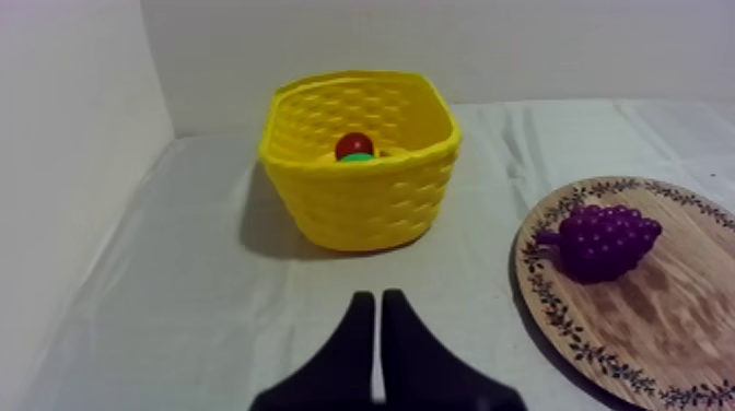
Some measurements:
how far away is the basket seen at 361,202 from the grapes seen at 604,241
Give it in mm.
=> 226 mm
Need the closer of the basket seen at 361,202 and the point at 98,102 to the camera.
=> The basket seen at 361,202
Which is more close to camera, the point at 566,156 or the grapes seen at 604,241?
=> The grapes seen at 604,241
